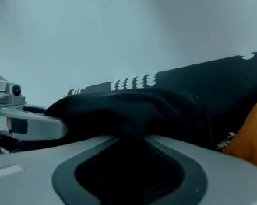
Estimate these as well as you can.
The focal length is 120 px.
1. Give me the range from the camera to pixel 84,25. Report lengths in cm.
52.1 cm.
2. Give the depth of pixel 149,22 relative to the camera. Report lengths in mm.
375 mm.
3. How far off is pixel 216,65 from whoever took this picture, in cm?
34.2 cm.
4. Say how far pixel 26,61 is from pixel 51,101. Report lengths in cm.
75.7 cm.
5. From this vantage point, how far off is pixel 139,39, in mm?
443 mm.
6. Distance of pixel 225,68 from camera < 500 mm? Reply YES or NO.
YES.
